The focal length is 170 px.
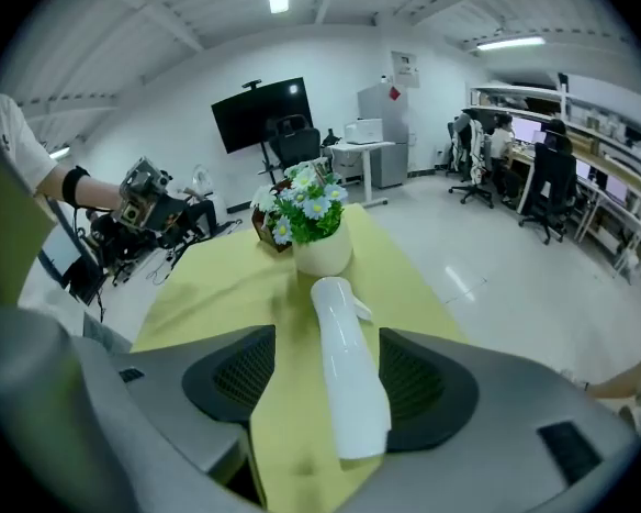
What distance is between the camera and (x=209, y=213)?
83.35 inches

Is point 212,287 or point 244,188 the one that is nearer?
point 212,287

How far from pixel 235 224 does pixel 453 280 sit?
9.181 feet

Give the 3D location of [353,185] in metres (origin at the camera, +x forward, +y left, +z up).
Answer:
(2.616, -0.558, 1.202)

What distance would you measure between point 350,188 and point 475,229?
186.1 cm

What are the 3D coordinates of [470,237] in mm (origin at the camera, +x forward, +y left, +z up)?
(1213, -1394, 160)

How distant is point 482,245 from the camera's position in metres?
1.112

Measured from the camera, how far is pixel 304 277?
310mm

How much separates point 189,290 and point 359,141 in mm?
1862

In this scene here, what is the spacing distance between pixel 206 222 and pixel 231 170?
2.996 feet

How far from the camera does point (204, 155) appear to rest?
2.074 m

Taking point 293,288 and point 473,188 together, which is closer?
point 293,288

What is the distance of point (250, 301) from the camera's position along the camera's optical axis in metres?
0.286

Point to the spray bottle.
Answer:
[347,377]

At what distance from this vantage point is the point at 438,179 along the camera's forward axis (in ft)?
7.507

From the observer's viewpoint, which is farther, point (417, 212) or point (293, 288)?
point (417, 212)

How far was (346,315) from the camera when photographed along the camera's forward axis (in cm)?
19.7

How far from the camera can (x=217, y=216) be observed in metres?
2.478
